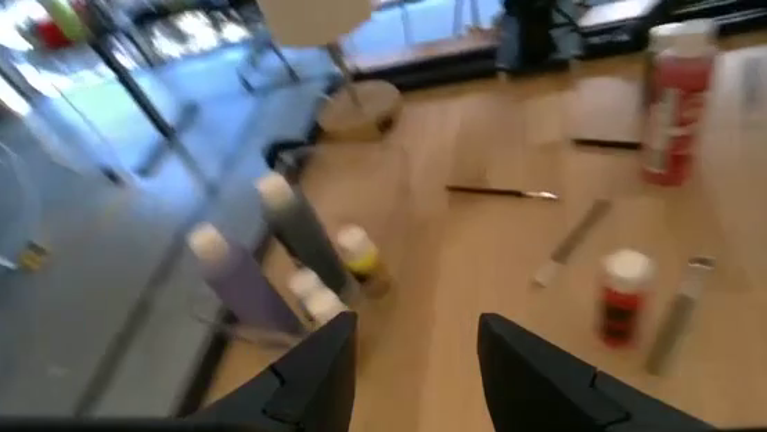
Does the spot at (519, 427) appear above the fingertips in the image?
no
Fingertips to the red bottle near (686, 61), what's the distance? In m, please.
0.436
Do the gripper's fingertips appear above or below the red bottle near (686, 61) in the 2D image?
below
